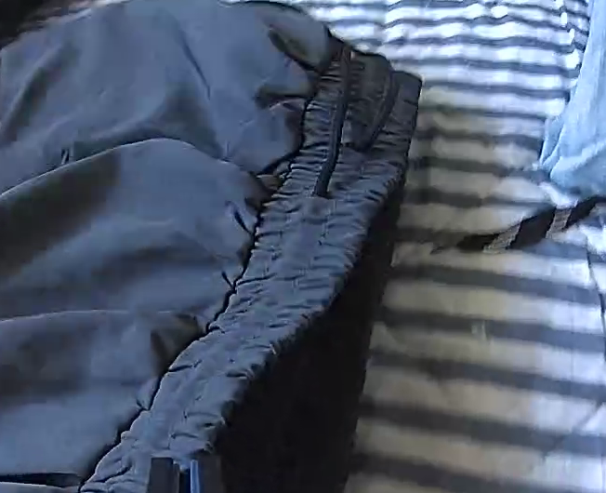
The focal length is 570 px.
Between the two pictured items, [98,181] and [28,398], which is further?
[98,181]

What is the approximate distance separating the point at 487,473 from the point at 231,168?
0.154m

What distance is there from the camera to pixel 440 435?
193mm

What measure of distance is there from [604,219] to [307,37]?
163 millimetres

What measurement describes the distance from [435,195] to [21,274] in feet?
0.604

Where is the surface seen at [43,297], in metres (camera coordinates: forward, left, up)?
(0.215, 0.105, -0.020)

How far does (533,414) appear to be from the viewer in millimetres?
189

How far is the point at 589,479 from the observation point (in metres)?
0.171

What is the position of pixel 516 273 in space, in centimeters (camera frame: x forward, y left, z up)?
(22.5, -8.8, -0.9)

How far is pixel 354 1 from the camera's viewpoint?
0.360 meters

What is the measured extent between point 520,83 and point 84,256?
0.238 m

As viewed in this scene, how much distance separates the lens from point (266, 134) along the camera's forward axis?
0.811 ft

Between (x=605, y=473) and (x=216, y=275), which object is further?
(x=216, y=275)

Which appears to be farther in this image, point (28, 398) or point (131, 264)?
point (131, 264)

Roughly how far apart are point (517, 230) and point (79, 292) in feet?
0.607

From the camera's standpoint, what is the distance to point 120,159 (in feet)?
0.794

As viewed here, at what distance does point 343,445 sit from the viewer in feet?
0.597

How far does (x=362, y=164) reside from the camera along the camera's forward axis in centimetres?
23.0

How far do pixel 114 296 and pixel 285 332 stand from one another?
3.26 inches

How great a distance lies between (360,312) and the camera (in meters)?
0.196

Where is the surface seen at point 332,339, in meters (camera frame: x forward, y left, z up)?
(0.183, -0.010, -0.030)
